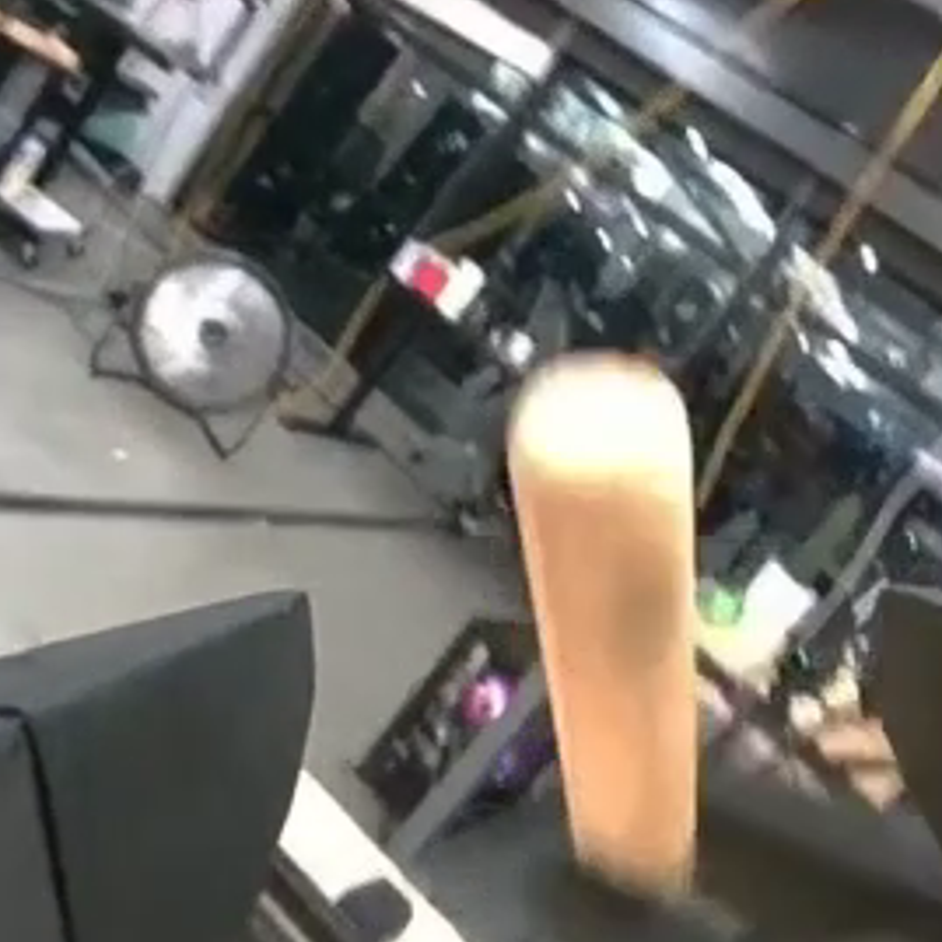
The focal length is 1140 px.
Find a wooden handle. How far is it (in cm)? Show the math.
Pixel: (611, 632)
Edges: (536, 626), (690, 624)
Span in pixels = sqrt((690 - 536)^2 + (626 - 624)^2) = 154 px
True span: about 1.6 cm
Depth = focal length * true span / span in pixels = 1140 * 1.6 / 154 = 11.8 cm
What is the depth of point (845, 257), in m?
4.569
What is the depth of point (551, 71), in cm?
495.9
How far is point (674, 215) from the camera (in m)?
4.747
